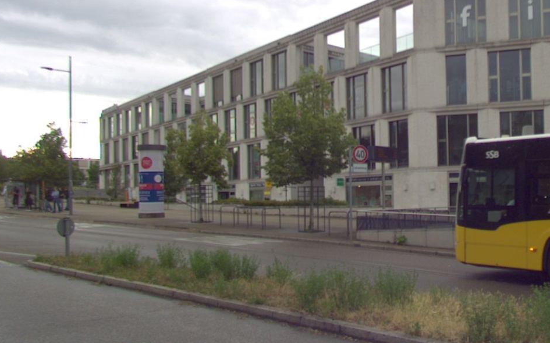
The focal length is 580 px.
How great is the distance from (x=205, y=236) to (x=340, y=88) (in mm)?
25169

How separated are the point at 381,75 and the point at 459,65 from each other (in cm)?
574

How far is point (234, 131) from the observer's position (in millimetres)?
61757

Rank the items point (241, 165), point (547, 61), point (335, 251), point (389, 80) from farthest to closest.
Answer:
1. point (241, 165)
2. point (389, 80)
3. point (547, 61)
4. point (335, 251)

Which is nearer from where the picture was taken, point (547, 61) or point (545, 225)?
point (545, 225)

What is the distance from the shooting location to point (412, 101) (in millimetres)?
38732

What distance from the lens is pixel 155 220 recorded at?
110 feet

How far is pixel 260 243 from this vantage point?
798 inches

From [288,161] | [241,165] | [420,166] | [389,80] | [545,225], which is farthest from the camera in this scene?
[241,165]

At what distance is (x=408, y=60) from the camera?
3923 centimetres

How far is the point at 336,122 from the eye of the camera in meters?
22.4

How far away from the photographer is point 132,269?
36.9ft

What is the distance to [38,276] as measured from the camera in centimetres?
1153

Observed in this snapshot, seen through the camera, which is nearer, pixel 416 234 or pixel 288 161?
pixel 416 234

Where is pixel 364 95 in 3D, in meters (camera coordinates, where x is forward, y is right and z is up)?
(43.74, 6.86, 5.67)

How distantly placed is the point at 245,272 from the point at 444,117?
3091 centimetres

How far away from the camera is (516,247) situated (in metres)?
10.6

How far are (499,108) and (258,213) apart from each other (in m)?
16.7

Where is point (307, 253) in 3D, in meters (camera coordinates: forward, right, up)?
(17.03, 0.97, -2.33)

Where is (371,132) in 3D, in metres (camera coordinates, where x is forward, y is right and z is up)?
(43.05, 7.23, 2.85)

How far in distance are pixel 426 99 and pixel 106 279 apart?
31.3m

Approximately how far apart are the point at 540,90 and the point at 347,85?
1565 cm
